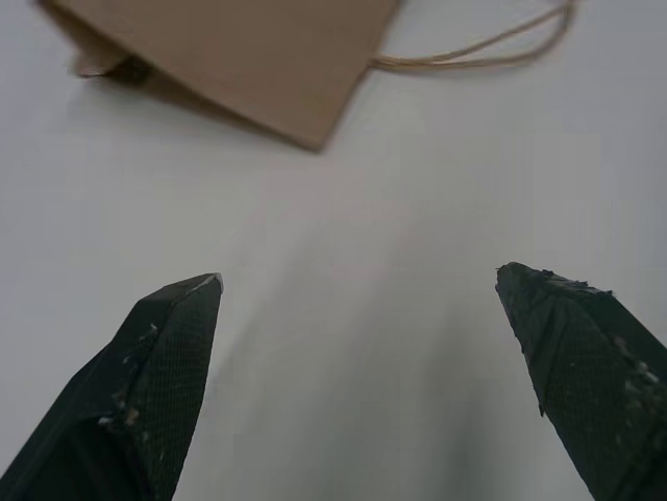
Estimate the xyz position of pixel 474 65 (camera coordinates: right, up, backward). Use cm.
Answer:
(7.0, 9.2, -20.1)

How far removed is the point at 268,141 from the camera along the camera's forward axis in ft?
0.652

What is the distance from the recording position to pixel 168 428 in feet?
0.226

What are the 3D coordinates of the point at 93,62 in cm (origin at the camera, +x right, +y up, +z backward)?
(-11.6, 9.1, -19.5)

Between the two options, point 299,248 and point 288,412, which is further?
point 299,248

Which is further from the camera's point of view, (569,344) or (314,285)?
(314,285)

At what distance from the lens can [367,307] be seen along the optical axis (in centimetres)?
15.2

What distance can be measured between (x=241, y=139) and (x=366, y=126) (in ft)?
0.201

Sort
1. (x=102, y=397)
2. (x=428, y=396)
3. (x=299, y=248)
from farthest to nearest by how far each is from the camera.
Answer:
(x=299, y=248) → (x=428, y=396) → (x=102, y=397)

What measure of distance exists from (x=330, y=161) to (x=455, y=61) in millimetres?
84

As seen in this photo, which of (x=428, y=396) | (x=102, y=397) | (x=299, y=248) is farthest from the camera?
(x=299, y=248)

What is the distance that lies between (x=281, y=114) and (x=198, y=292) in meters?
0.128

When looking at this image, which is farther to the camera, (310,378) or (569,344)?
(310,378)

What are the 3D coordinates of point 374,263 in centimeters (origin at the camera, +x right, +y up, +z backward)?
(1.6, -0.5, -15.9)

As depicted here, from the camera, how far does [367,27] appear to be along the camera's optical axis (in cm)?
21.6

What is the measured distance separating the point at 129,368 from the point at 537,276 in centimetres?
8.1

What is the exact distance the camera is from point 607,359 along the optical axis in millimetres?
65

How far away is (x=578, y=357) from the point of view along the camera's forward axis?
0.072 metres

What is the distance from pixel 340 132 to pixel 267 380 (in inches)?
4.72

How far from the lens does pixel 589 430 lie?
69 millimetres

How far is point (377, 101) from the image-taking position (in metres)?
0.202

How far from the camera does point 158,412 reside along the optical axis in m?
0.066
